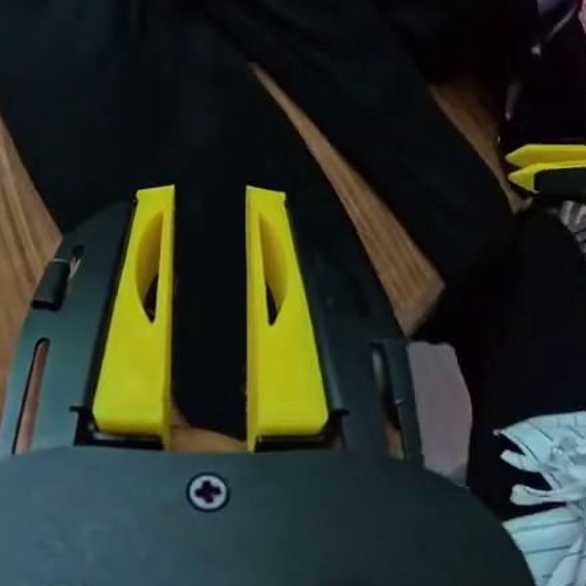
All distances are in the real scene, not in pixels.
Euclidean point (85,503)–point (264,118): 0.382 meters
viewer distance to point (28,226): 0.259 meters
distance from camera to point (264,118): 0.363 meters
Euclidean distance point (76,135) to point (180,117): 0.103 meters
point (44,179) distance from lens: 0.263 meters
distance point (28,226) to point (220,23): 0.325 meters
